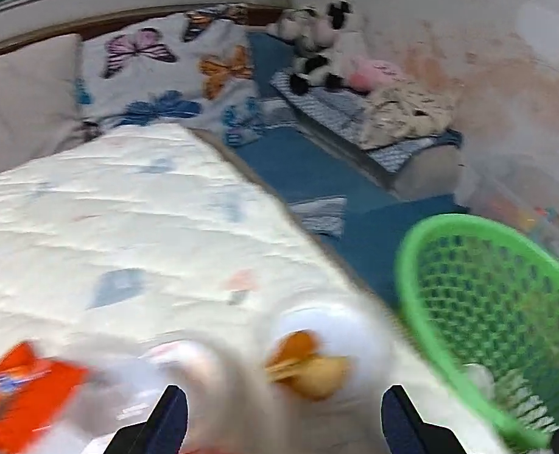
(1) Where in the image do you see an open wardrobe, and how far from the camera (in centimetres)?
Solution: not in frame
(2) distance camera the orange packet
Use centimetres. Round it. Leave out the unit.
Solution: 14
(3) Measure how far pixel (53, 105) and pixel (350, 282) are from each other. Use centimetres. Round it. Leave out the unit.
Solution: 98
